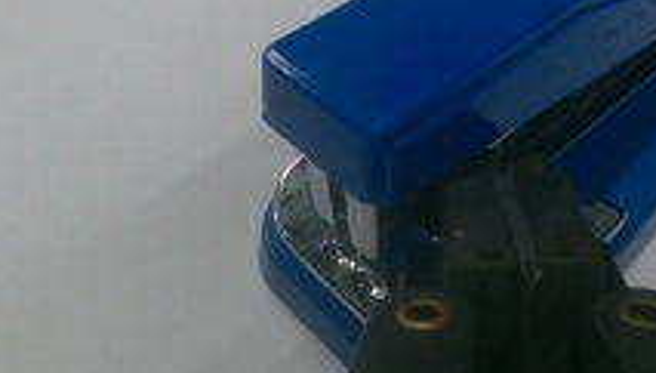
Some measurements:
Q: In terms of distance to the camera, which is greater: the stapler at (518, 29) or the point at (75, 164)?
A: point at (75, 164)
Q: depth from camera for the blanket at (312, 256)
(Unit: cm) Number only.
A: blanket not visible
